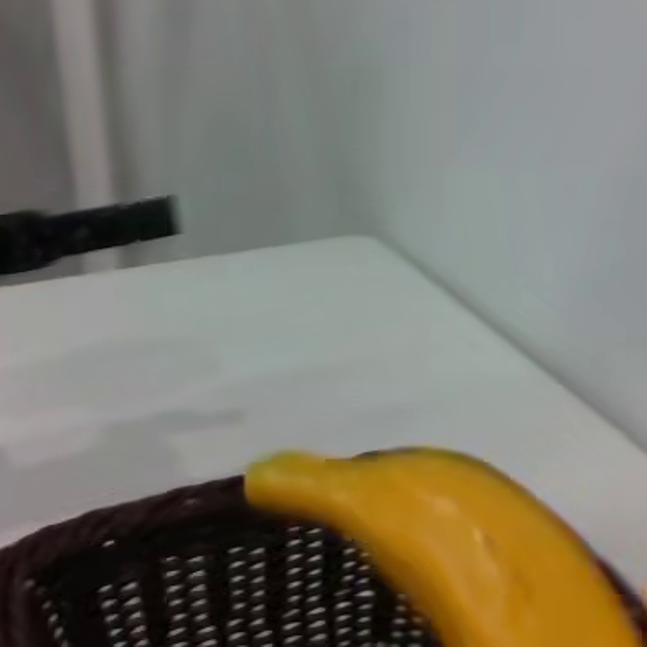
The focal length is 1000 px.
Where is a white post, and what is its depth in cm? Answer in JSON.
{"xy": [70, 37], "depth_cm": 131.5}
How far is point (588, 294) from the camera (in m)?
0.66
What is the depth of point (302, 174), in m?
1.06
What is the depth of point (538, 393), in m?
0.69
